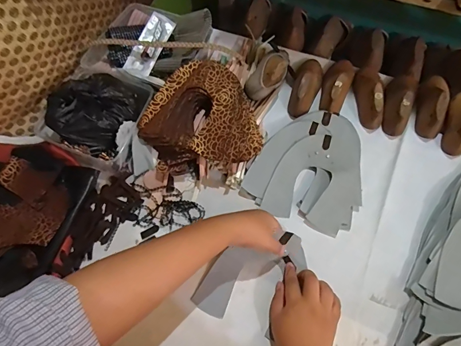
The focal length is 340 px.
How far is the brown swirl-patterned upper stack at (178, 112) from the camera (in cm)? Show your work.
Opposite edges: (138, 135), (262, 135)
Actual size: about 21.3 cm
Size in pixels = 262 - 138 = 124 px
Depth = focal length * actual size / size in pixels = 340 * 21.3 / 124 = 58.4 cm
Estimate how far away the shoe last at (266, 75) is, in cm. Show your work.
Opposite edges: (285, 51), (251, 99)
Actual size: about 11.0 cm
Size in pixels = sqrt((285 - 251)^2 + (99 - 51)^2) = 59 px
Depth = focal length * actual size / size in pixels = 340 * 11.0 / 59 = 63.4 cm
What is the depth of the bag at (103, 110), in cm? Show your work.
Opposite edges: (62, 83), (136, 120)
Actual size: about 14.0 cm
Size in pixels = sqrt((136 - 62)^2 + (120 - 83)^2) = 83 px
Depth = focal length * actual size / size in pixels = 340 * 14.0 / 83 = 57.3 cm
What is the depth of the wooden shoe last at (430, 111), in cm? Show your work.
Opposite edges: (438, 75), (424, 138)
Actual size: about 11.5 cm
Size in pixels = sqrt((438 - 424)^2 + (138 - 75)^2) = 65 px
Depth = focal length * actual size / size in pixels = 340 * 11.5 / 65 = 60.2 cm
